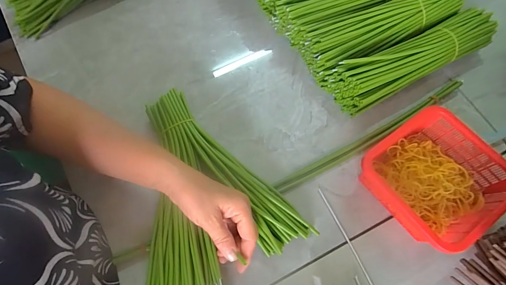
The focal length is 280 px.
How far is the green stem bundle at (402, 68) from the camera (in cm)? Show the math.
Opposite edges: (333, 98), (491, 15)
True size ≈ 27.6 cm
Size in pixels = √((491 - 333)² + (98 - 15)²) = 178 px
Distance = focal length × true size / size in pixels = 280 × 27.6 / 178 = 43.4 cm
